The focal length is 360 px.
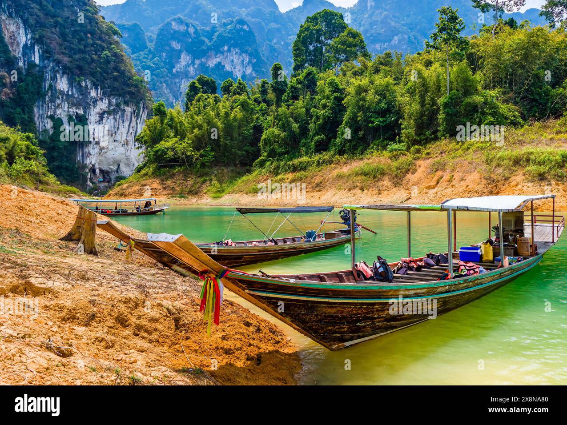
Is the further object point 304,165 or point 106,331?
point 304,165

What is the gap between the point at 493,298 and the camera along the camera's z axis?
8958 mm

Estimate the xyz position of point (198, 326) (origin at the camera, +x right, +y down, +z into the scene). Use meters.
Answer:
(-1.33, 1.78, 5.67)

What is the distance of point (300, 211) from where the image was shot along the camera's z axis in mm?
14301

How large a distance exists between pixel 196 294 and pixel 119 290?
1547 millimetres

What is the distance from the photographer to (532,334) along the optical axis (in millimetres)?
6591

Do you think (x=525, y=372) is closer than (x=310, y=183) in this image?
Yes

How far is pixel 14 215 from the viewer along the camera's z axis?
1069cm

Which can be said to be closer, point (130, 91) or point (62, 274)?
point (62, 274)

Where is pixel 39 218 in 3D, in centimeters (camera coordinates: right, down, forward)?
(-786, 18, 1168)

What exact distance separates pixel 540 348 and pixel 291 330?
417 centimetres

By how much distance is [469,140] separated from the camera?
3225 cm

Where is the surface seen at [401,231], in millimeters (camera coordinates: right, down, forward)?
(6489, 1040, 20083)

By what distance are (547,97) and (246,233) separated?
31.6 m

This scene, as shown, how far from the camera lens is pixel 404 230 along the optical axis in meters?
20.1

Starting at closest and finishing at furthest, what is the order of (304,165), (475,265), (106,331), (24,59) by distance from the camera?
(106,331), (475,265), (304,165), (24,59)

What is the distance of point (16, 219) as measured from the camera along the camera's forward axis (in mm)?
10505

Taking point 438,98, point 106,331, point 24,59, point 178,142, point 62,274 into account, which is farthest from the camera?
point 24,59

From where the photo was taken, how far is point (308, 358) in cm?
578

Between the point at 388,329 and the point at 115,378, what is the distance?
467 centimetres

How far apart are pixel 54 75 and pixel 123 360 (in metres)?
79.9

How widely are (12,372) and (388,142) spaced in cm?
4003

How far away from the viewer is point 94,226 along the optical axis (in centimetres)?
947
